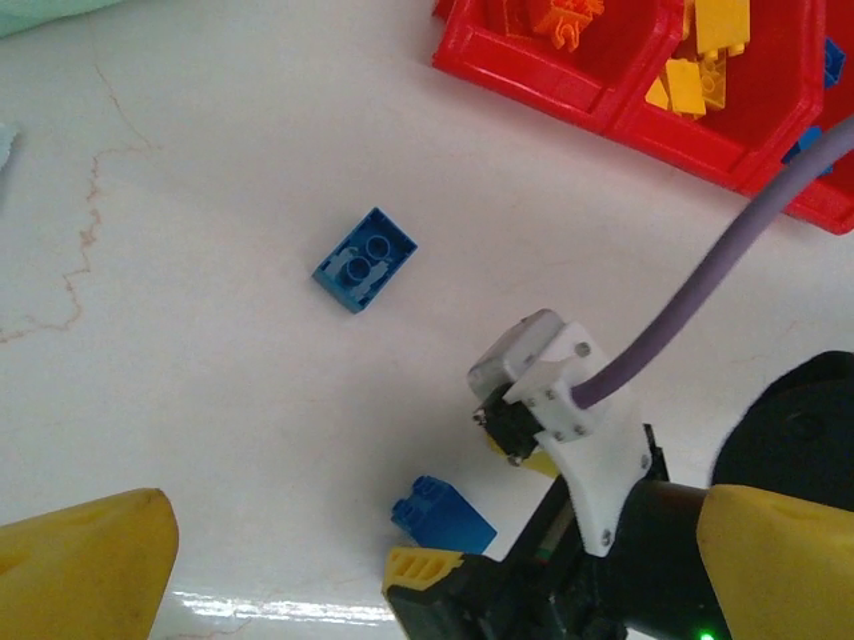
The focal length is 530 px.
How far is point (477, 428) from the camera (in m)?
0.31
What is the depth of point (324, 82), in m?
0.30
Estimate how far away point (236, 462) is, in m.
0.26
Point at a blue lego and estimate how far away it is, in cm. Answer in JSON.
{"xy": [363, 263], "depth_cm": 27.7}
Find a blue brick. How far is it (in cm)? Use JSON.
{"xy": [834, 56], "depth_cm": 42.5}
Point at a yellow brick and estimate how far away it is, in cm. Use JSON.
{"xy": [681, 72], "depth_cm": 36.0}
